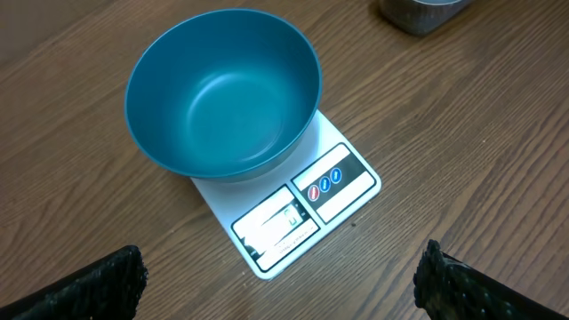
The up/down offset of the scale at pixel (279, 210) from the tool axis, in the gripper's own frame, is 94 millimetres down.
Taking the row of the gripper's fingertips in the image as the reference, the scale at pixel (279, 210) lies above it.
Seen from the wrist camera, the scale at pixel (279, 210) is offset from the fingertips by 6 millimetres left.
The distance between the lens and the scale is 281 millimetres.
